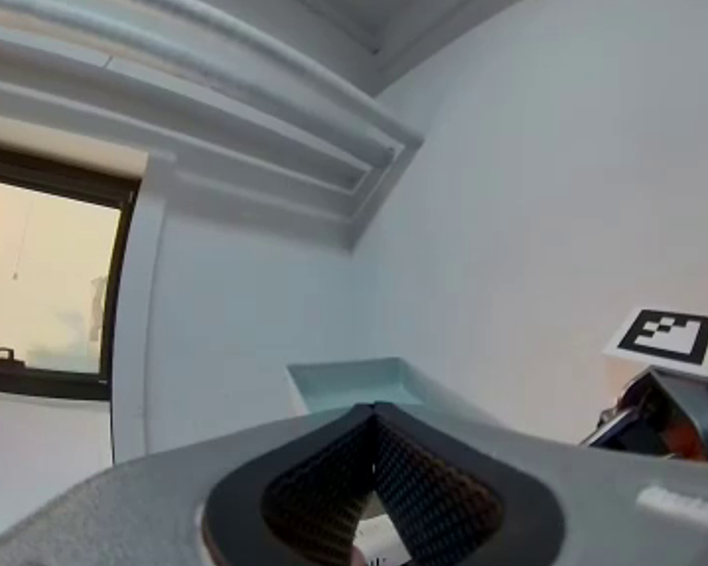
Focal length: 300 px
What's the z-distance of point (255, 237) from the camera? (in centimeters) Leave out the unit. 129.9
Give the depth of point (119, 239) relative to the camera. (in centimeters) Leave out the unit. 114.1
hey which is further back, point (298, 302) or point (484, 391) point (298, 302)
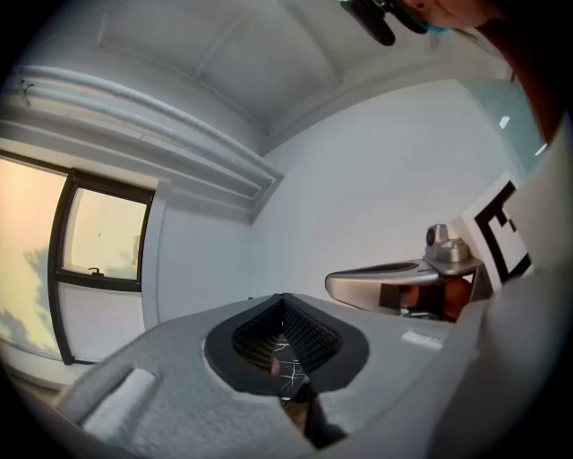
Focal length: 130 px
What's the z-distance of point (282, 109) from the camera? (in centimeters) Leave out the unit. 174.6
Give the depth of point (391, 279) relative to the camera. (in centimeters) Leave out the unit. 8.0
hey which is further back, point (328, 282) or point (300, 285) point (300, 285)
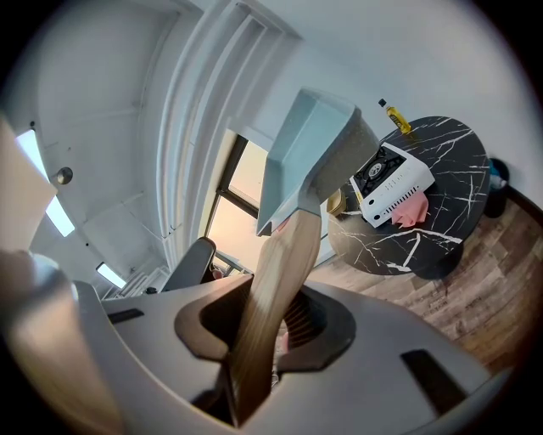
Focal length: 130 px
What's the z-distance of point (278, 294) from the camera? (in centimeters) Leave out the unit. 6.5
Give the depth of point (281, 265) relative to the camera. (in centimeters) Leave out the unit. 6.9
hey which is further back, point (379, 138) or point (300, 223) point (379, 138)
